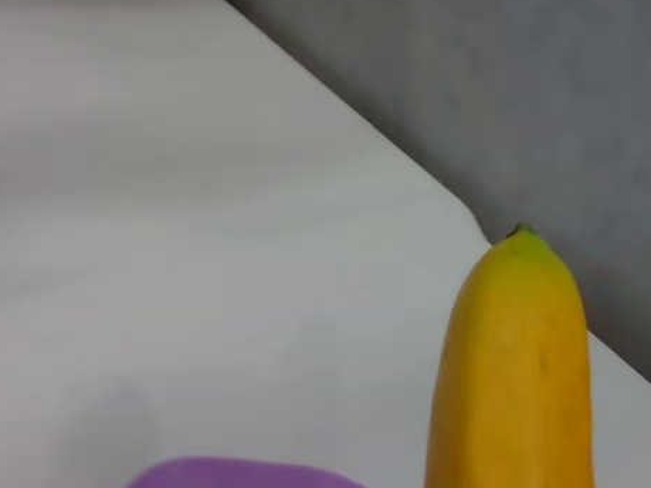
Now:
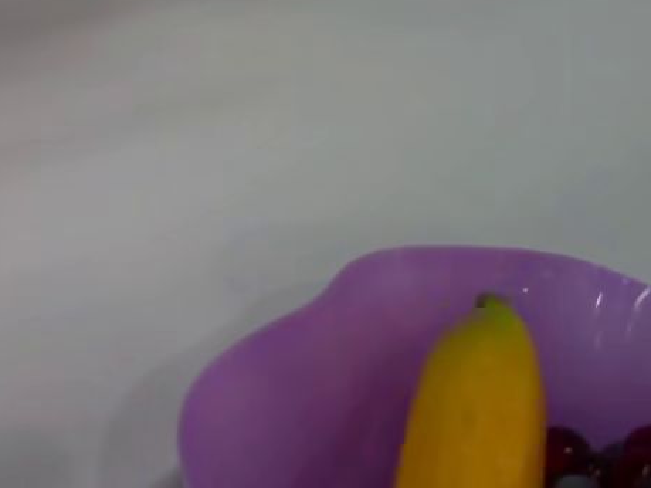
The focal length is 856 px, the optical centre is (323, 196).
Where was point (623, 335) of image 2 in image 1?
out of view
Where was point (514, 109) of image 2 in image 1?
[309, 327]
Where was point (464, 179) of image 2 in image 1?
[259, 388]
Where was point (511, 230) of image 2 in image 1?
[291, 437]
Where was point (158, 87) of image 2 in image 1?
[2, 289]
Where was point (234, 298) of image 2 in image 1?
out of view
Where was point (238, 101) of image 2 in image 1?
[73, 306]
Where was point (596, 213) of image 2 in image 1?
[363, 424]
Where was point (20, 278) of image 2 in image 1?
out of view
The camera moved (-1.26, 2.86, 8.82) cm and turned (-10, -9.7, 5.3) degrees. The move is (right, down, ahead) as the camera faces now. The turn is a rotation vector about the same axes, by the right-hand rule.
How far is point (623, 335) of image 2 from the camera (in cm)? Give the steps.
In image 1: out of view, so can't triangulate
Depth ≈ 27.9 cm
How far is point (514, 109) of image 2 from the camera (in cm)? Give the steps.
In image 1: (309, 327)
Lens distortion: small
Without the rotation = (309, 327) rotated by (10, 9.7, -5.3) degrees = (460, 171)
Shift in y = 171 - 109 = 62 px
Pixels from centre = 171 - 196 = -25 px
Depth = (focal length * move down - pixels from centre * move ahead) / shift = (856 * 2.86 - (-25) * 8.82) / 62 = (2448.16 - (-220.5)) / 62 = 2668.66 / 62 = 43.0 cm
